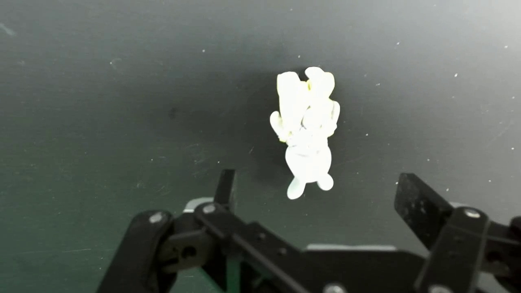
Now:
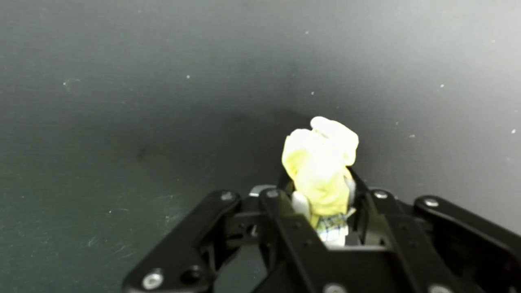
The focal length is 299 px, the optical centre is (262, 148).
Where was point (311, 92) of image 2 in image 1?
[298, 56]
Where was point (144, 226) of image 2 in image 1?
[178, 169]
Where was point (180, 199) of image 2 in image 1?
[204, 146]
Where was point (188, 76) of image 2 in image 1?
[203, 50]
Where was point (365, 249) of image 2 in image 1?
on the gripper
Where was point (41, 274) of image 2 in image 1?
[103, 211]
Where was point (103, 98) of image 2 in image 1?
[140, 72]
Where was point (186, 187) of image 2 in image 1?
[207, 137]
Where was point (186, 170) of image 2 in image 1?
[207, 123]
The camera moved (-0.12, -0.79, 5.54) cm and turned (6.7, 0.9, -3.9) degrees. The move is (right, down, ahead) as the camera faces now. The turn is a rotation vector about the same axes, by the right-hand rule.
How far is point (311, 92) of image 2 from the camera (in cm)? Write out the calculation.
Same point in image 1: (298, 56)
Lens distortion: small
Without the rotation = (298, 56) rotated by (-6.7, -0.9, 3.9) degrees = (297, 96)
Parallax in x = 297 - 311 = -14 px
Pixels from centre = 297 - 262 = 35 px
Depth = (focal length * move right - pixels from centre * move ahead) / parallax = (299 * (-0.12) - 35 * 5.54) / (-14) = (-35.88 - 193.9) / (-14) = -229.78 / (-14) = 16.4 cm
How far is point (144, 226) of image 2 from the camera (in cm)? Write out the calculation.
Same point in image 1: (178, 169)
Lens distortion: small
Without the rotation = (178, 169) rotated by (-6.7, -0.9, 3.9) degrees = (169, 199)
Parallax in y = 199 - 226 = -27 px
Pixels from centre = 199 - 148 = 51 px
Depth = (focal length * move down - pixels from centre * move ahead) / parallax = (299 * (-0.79) - 51 * 5.54) / (-27) = (-236.21 - 282.54) / (-27) = -518.75 / (-27) = 19.2 cm
